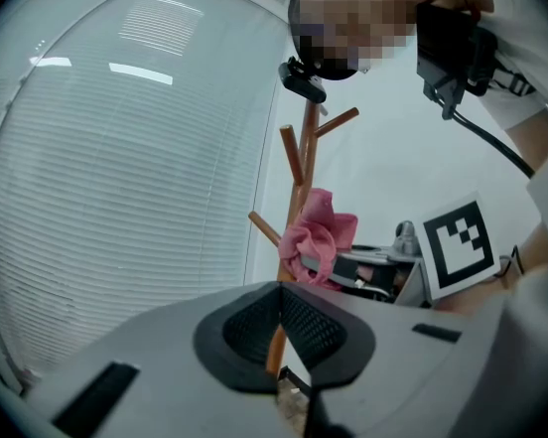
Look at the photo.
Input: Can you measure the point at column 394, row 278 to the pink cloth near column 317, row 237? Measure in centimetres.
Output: 7.4 cm.
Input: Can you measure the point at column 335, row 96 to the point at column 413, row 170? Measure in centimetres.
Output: 36.1 cm.
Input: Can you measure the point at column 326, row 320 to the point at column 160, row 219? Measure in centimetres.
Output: 44.5 cm.
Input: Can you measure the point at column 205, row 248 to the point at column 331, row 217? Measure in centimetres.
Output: 40.5 cm.
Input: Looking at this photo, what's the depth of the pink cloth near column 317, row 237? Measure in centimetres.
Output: 13.8 cm.
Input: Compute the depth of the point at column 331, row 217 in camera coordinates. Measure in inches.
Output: 5.3 in.
